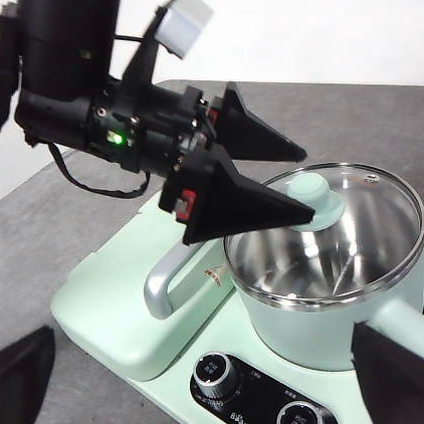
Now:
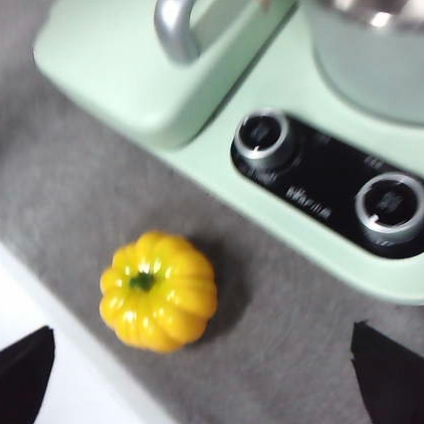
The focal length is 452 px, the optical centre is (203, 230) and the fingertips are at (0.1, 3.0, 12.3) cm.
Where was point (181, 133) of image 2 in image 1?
[154, 367]
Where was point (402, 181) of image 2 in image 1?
[304, 405]
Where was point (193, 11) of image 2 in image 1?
[170, 283]
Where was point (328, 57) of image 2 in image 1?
[255, 320]
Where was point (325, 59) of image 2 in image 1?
[253, 321]
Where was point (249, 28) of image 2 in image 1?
[206, 297]
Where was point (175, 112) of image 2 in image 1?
[151, 351]
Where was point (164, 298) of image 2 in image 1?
out of view
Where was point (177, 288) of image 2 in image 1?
out of view
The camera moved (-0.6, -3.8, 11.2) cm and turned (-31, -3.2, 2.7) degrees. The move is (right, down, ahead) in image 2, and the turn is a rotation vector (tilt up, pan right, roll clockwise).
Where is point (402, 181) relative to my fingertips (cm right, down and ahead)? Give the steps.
In image 1: (304, 405)
Lens distortion: small
With the camera's turn undone = (304, 405) rotated by (31, 3.2, -2.7) degrees = (328, 147)
Shift in x = 328 - 402 = -74 px
Pixels from centre = 328 - 203 = 125 px
Depth = (focal length * move right - pixels from centre * move ahead) / shift = (452 * (-0.6) - 125 * 11.2) / (-74) = (-271.2 - 1400) / (-74) = -1671.2 / (-74) = 22.6 cm
Right of the camera = (x - centre x) * depth / focal length = (402 - 203) * 22.6 / 452 = 10.0 cm
Down from the camera = (y - centre y) * depth / focal length = (181 - 230) * 22.6 / 452 = -2.5 cm
From the fingertips = (right, down, depth) - fingertips = (10.0, -2.5, 22.6) - (0.1, 3.0, 12.3) = (9.9, -5.5, 10.3) cm
Between the fingers? no
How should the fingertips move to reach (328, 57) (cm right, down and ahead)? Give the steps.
In image 1: (255, 320)
Lens distortion: small
With the camera's turn undone = (255, 320) rotated by (31, 3.2, -2.7) degrees = (283, 64)
Shift in x = 283 - 328 = -45 px
Pixels from centre = 283 - 203 = 80 px
Depth = (focal length * move right - pixels from centre * move ahead) / shift = (452 * (-0.6) - 80 * 11.2) / (-45) = (-271.2 - 896) / (-45) = -1167.2 / (-45) = 25.9 cm
Right of the camera = (x - centre x) * depth / focal length = (328 - 203) * 25.9 / 452 = 7.2 cm
Down from the camera = (y - centre y) * depth / focal length = (57 - 230) * 25.9 / 452 = -9.9 cm
From the fingertips = (right, down, depth) - fingertips = (7.2, -9.9, 25.9) - (0.1, 3.0, 12.3) = (7.1, -12.9, 13.6) cm
Between the fingers? no
